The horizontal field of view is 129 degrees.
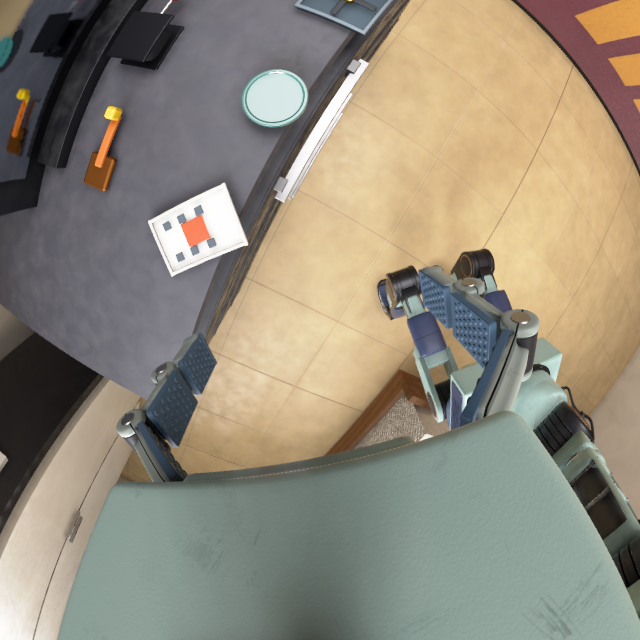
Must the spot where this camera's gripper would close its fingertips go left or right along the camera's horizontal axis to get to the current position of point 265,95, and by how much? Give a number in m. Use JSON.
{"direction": "left", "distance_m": 0.069}

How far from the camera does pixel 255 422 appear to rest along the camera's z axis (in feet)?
5.407

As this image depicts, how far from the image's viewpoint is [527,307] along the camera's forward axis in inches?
54.63

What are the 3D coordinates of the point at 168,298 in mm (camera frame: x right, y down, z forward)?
(-270, -38, 457)

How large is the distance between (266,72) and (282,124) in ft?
0.288

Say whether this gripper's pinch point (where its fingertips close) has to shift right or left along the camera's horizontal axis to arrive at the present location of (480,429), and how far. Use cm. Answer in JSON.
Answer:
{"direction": "right", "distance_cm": 3.3}

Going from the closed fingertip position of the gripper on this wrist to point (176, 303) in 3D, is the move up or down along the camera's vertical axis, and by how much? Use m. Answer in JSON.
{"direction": "up", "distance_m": 0.029}

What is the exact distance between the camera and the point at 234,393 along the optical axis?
60.60 inches

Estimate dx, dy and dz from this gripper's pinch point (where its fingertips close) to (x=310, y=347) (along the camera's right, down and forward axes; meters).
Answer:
(-0.042, 0.139, 1.254)

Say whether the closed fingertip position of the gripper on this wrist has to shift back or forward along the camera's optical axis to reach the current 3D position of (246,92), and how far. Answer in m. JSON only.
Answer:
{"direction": "forward", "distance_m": 0.124}

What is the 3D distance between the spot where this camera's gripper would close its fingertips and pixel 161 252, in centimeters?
36.5

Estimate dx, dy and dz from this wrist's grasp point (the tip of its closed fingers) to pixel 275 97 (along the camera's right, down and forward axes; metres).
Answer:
(-0.055, -0.304, 0.132)

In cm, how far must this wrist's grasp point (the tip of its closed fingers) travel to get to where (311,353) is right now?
128.2

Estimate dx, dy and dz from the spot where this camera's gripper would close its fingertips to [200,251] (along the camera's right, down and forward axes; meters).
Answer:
(-0.185, -0.109, 0.248)

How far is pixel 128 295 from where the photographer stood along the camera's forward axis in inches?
17.68

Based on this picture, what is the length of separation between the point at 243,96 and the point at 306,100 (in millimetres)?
88

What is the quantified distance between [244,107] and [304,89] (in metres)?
0.086

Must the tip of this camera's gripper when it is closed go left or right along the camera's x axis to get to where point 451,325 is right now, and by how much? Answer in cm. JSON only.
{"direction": "right", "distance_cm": 7.4}

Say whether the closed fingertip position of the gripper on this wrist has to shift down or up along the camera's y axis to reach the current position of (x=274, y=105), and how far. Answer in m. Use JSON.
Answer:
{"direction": "up", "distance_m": 0.292}

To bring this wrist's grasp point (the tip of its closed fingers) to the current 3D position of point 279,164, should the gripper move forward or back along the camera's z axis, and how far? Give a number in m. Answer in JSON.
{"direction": "forward", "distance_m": 0.256}
